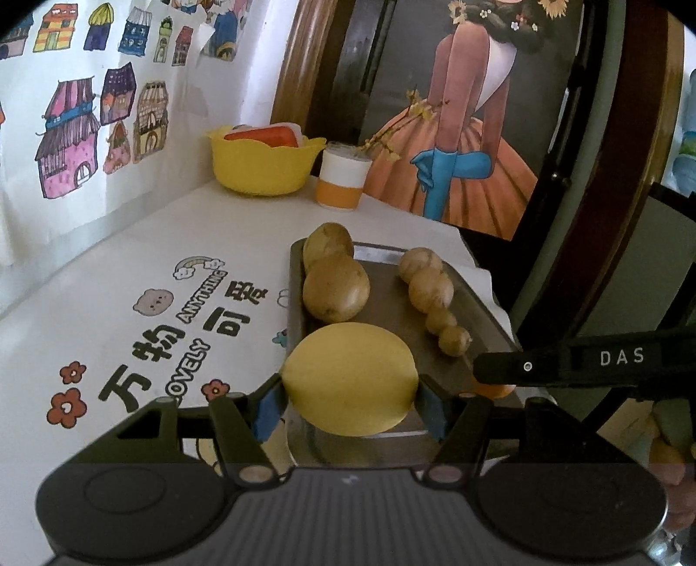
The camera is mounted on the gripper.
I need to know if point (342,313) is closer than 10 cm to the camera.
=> Nope.
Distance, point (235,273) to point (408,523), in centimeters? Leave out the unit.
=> 30.2
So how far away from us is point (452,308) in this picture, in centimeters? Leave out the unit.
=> 34.1
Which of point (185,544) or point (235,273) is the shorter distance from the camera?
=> point (185,544)
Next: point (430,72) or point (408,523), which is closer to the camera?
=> point (408,523)
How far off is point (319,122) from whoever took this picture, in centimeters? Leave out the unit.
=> 70.7
